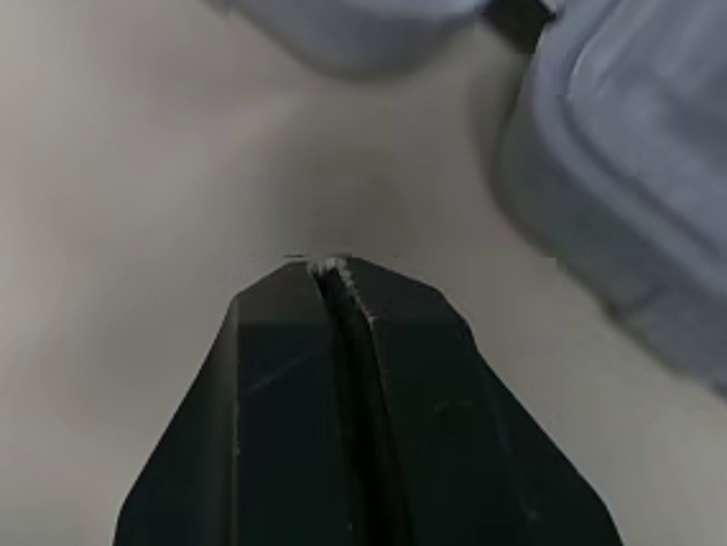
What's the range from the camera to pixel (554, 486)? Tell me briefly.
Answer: The range from the camera to pixel (554, 486) is 6.8 cm.
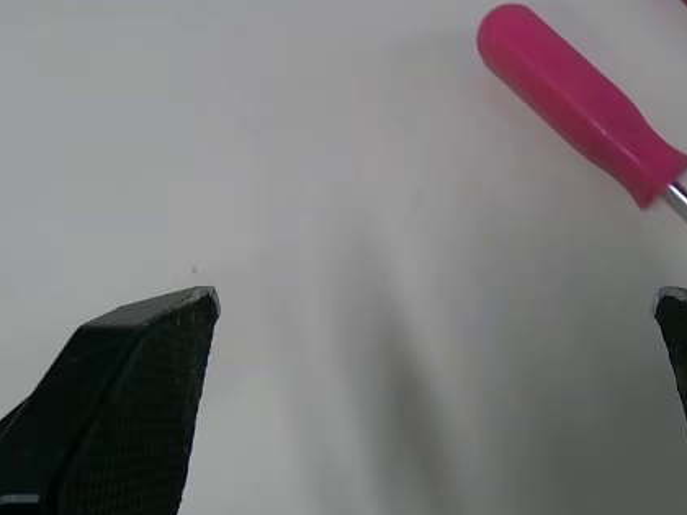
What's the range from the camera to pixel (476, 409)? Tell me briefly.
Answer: The range from the camera to pixel (476, 409) is 18.0 cm.
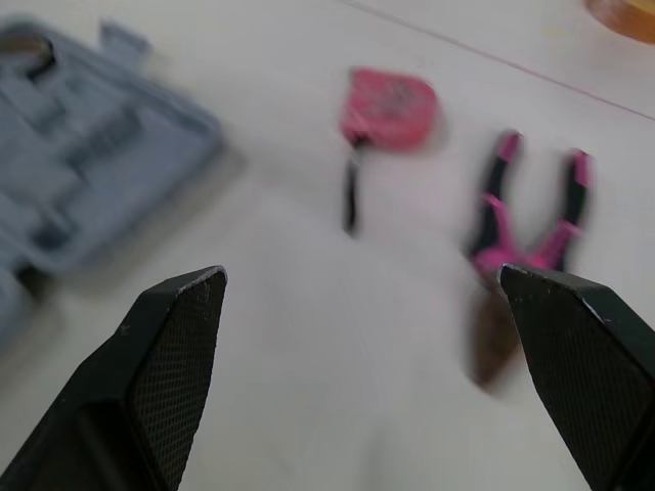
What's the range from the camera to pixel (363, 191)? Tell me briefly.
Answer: The range from the camera to pixel (363, 191) is 22.5 cm.
